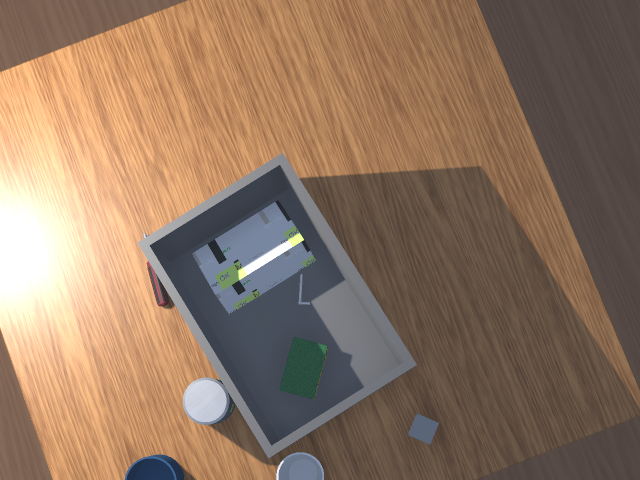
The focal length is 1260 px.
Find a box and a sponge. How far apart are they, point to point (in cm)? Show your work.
Box: pixel (253, 257), depth ~ 203.3 cm
Sponge: pixel (303, 368), depth ~ 206.4 cm
Gap across the image ~ 19.9 cm
Depth gap = 206.4 - 203.3 = 3.1 cm
Distance = sqrt(gap across the image**2 + depth gap**2) = sqrt(19.9**2 + 3.1**2) = 20.1 cm
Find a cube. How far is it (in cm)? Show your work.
Location: (423, 428)
Edge pixels: (412, 424), (434, 433)
Span in pixels = sqrt((434 - 412)**2 + (433 - 424)**2) = 24 px
Physical span ~ 3.9 cm
Depth = focal length * physical span / span in pixels = 1260 * 3.9 / 24 = 204.8 cm
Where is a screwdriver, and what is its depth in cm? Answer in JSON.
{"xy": [157, 286], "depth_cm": 210.9}
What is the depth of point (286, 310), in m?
2.11
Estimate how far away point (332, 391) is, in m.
2.09
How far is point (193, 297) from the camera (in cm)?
212.1
